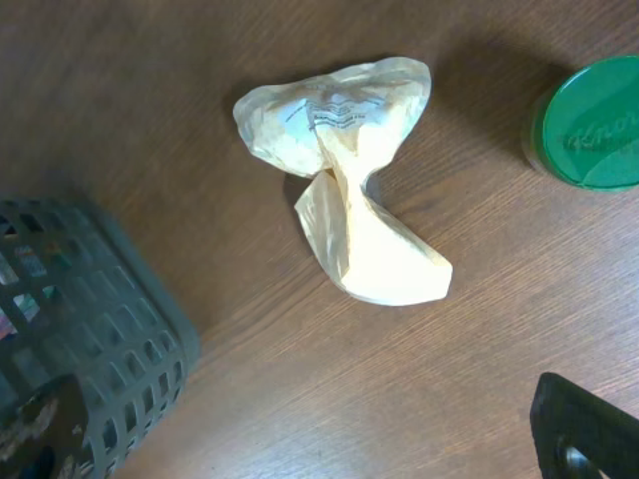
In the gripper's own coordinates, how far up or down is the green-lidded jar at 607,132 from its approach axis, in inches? 1.2 inches up
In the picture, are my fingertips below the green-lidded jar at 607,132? yes
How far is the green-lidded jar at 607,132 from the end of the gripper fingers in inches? 8.3 inches
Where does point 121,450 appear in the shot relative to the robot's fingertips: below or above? below
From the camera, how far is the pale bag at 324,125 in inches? 10.6 inches
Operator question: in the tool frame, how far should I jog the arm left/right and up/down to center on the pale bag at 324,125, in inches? 0.2 inches right; 0.9 inches up
